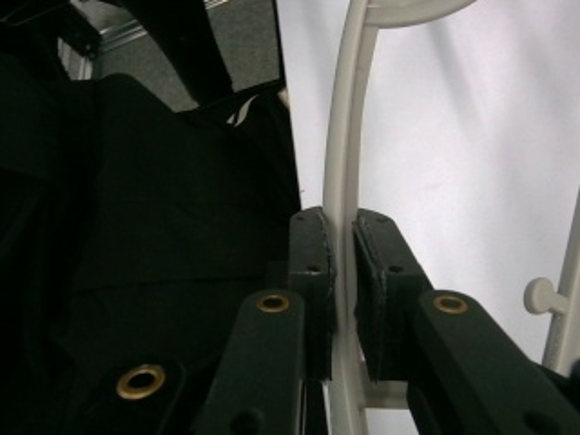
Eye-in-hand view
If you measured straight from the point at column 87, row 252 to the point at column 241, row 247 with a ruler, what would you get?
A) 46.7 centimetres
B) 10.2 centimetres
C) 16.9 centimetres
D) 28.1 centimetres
B
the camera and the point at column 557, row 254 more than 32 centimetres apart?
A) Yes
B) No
B
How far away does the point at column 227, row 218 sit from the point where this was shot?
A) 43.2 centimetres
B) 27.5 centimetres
B
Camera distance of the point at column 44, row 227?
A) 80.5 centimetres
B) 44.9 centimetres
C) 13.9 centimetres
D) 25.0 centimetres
D
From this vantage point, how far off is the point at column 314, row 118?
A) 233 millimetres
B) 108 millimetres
A
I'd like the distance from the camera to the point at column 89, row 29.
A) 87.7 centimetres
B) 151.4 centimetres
B
